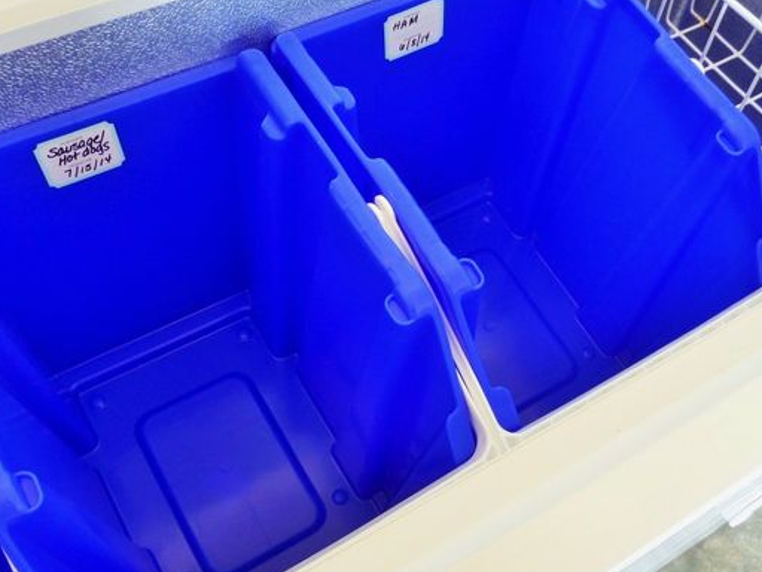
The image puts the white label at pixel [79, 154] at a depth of 843 millimetres.
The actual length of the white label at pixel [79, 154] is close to 65 millimetres.
